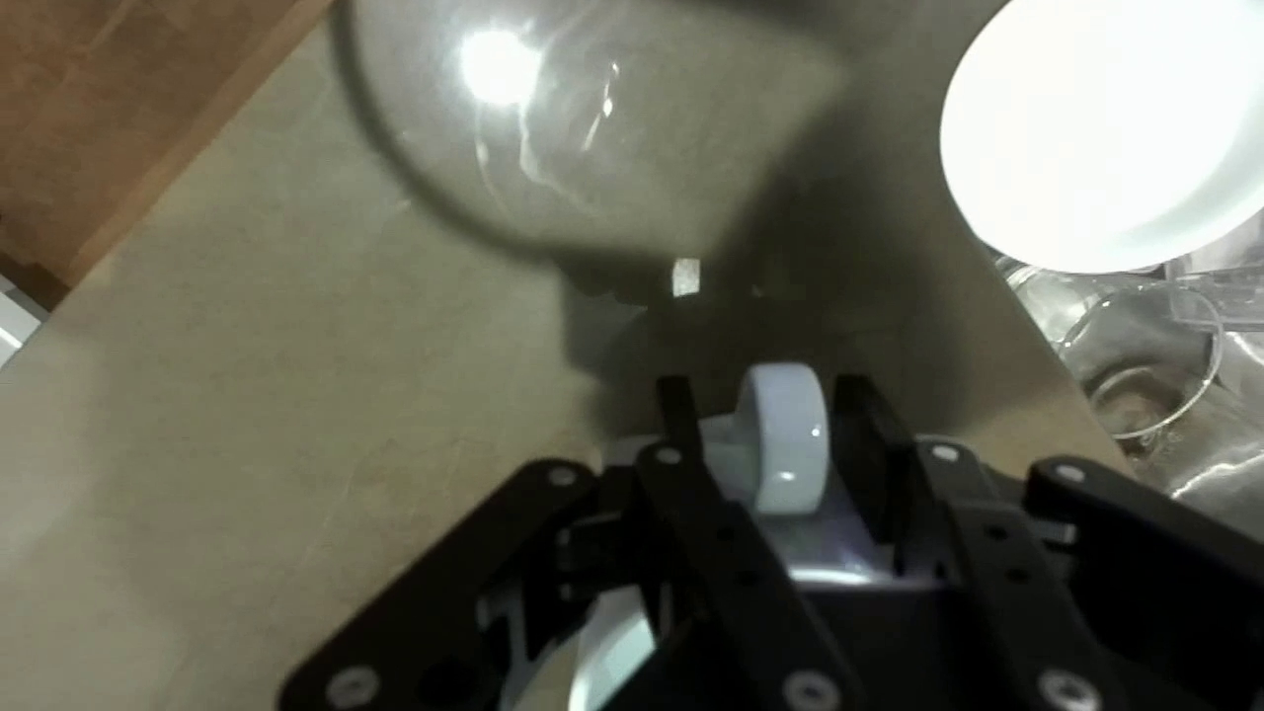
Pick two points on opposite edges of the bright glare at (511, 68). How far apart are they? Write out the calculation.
Real size ≈ 1.7 cm
Edge pixels: (461, 68), (539, 68)
Size in pixels = 539 - 461 = 78 px
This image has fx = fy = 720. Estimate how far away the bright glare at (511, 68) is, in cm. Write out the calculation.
Depth = focal length · real size / size in pixels = 720 · 1.7 / 78 = 15.7 cm
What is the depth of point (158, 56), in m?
0.952
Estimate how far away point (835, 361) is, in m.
0.196
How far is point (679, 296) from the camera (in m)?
0.187
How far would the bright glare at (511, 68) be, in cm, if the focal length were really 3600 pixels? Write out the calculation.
Depth = focal length · real size / size in pixels = 3600 · 1.7 / 78 = 78.5 cm
